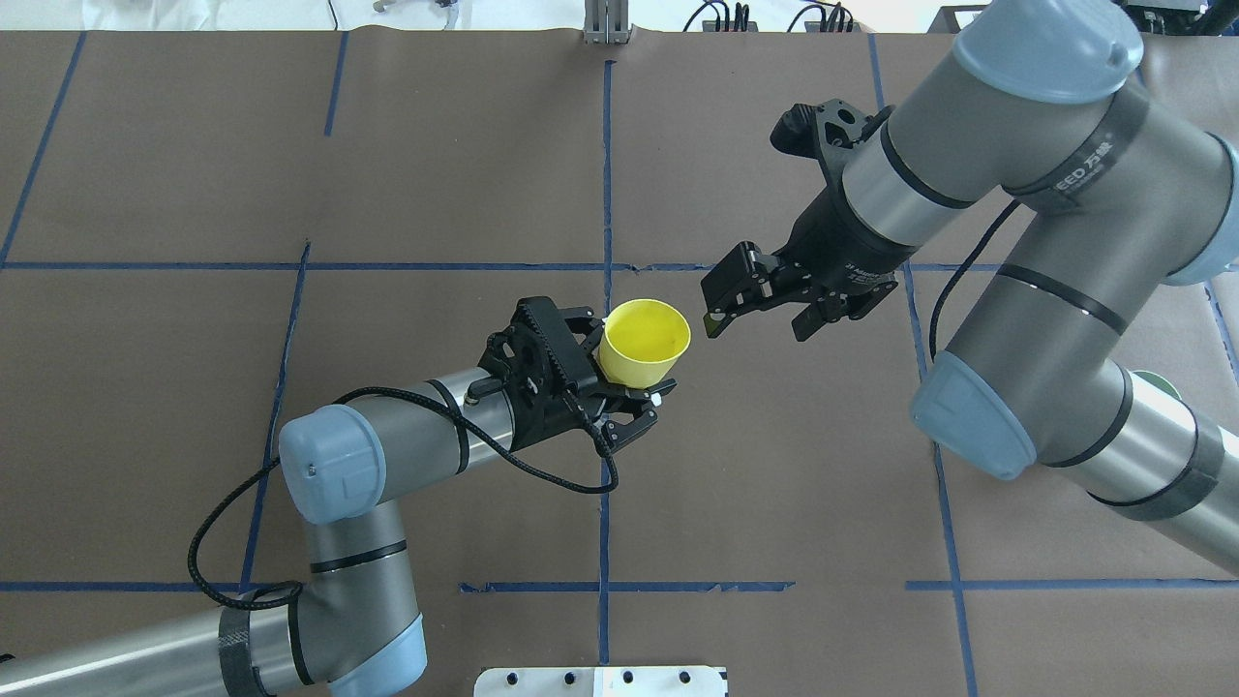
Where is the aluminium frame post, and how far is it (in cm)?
(605, 21), 99.1 cm
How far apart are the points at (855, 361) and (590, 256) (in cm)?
36.7
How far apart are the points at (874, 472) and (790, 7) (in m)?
0.84
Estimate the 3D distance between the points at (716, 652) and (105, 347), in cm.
83.2
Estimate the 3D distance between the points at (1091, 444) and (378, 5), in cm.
125.8
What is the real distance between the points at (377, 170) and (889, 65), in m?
0.77
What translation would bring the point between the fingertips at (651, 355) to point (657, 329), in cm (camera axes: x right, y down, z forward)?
0.5, -2.5, -0.8
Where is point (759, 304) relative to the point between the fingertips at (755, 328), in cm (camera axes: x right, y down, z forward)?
-1.2, -1.6, -7.5
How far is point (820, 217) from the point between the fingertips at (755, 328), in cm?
15.3
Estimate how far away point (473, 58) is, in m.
1.02
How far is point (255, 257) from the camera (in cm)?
89.7
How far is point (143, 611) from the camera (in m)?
0.74
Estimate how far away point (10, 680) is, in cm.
46.9
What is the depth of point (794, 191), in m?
0.94
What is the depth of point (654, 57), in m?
1.02
